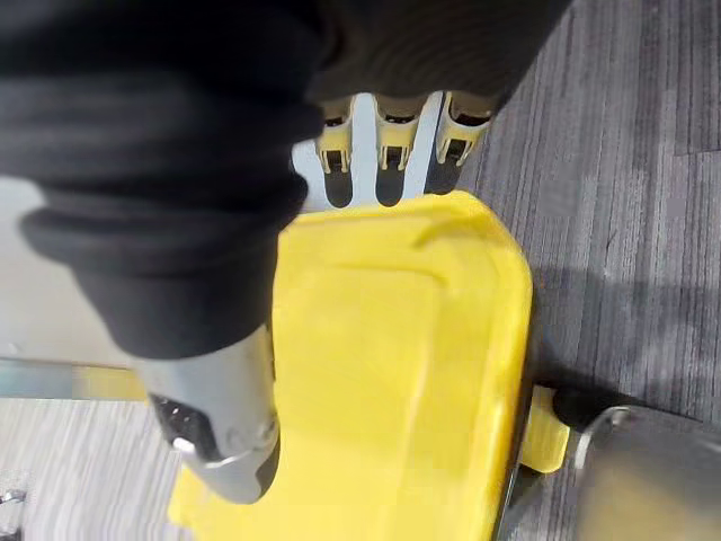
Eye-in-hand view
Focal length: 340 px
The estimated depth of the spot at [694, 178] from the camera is 20.1 in.
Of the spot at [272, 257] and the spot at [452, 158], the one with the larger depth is the spot at [452, 158].
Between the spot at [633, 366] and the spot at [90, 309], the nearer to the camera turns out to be the spot at [90, 309].
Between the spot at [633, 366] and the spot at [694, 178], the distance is 11.9 in.
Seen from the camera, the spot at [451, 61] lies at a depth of 2.5 in.
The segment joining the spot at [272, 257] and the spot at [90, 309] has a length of 13.3 in.
